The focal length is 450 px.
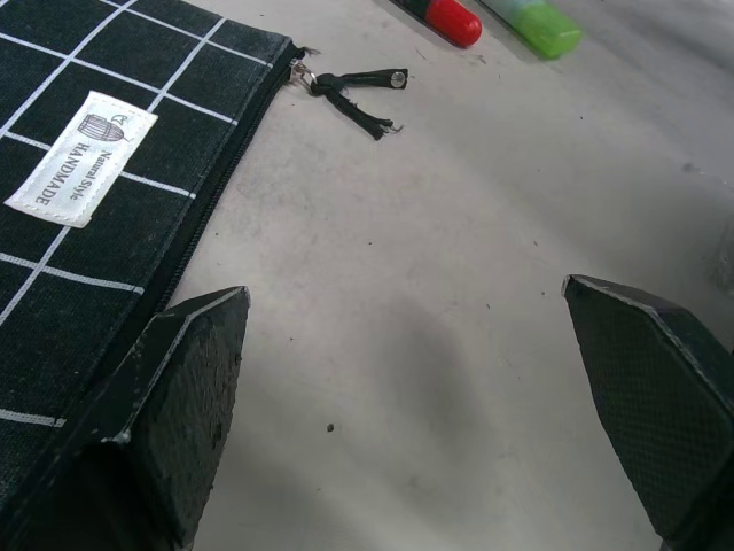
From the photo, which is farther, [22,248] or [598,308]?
[22,248]

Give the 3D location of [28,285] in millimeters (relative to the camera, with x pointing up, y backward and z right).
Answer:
(-2, -119, -90)

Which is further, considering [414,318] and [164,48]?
[164,48]

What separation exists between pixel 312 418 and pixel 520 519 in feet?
0.209

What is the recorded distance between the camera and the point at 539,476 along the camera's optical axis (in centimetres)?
13.0

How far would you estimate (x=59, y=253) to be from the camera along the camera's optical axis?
0.125m

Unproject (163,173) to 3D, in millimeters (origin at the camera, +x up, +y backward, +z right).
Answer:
(34, -148, -67)

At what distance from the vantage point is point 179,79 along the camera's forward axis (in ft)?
0.558

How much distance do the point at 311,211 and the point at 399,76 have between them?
9.3 centimetres

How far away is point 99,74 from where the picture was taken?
0.160m

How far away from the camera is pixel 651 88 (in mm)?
263

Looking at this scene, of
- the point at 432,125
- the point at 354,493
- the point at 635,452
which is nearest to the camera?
the point at 635,452

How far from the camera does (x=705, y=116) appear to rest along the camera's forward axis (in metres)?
0.259

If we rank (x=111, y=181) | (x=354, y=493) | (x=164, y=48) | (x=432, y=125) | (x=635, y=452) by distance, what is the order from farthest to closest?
(x=432, y=125)
(x=164, y=48)
(x=111, y=181)
(x=354, y=493)
(x=635, y=452)

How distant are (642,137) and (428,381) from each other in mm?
190

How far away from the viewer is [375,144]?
19.0cm

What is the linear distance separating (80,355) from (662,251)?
0.216 m

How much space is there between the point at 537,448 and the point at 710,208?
163 millimetres

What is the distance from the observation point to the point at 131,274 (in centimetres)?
12.8

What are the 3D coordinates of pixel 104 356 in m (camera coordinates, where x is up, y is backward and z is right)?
(-0.021, -0.116, -0.067)

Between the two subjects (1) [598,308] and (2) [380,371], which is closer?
(1) [598,308]

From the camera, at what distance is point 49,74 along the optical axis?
0.154m

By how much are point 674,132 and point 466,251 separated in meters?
0.165
